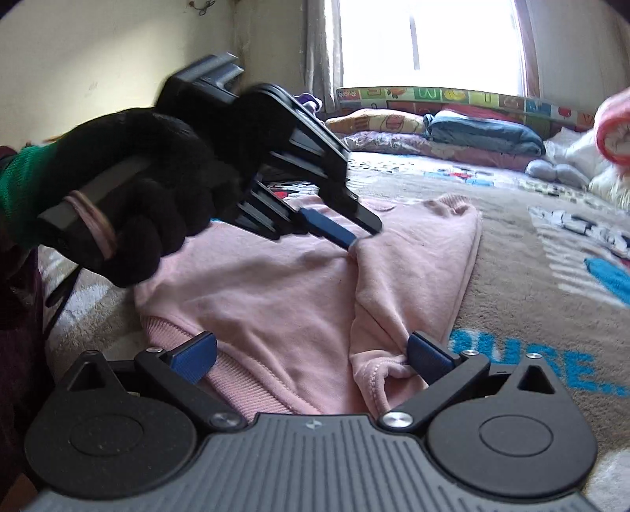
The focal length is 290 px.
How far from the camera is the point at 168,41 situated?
4.989 ft

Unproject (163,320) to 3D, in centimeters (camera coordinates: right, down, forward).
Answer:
(-9.3, 3.4, 16.5)

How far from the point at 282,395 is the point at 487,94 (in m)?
1.856

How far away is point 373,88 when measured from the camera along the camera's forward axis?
1620 millimetres

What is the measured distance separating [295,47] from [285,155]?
221.0 cm

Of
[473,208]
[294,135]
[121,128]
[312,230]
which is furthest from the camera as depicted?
[473,208]

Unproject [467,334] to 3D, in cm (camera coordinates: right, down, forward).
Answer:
(9.1, 4.0, 15.2)

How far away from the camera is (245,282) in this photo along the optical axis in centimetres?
20.9

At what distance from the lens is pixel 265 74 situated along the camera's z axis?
1988mm

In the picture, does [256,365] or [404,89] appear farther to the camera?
[404,89]

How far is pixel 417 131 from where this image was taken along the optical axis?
1264mm

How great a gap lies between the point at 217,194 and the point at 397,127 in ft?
4.633

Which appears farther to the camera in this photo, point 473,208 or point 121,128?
point 473,208

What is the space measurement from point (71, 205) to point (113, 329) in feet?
0.339

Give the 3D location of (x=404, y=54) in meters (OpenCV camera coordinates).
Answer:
(0.621, -1.405, 1.512)

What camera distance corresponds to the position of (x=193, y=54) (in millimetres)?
1737

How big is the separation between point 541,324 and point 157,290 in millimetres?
272

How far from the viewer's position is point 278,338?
0.512ft

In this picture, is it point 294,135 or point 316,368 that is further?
point 294,135

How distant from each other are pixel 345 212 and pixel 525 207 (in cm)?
40.6

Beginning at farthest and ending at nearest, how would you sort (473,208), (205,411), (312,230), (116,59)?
(116,59) → (473,208) → (312,230) → (205,411)

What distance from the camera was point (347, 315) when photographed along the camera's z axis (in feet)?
0.567

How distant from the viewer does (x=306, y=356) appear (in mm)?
146
